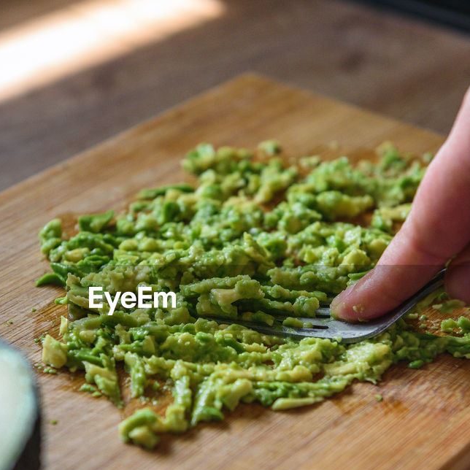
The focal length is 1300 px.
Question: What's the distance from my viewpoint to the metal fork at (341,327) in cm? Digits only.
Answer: 45.6

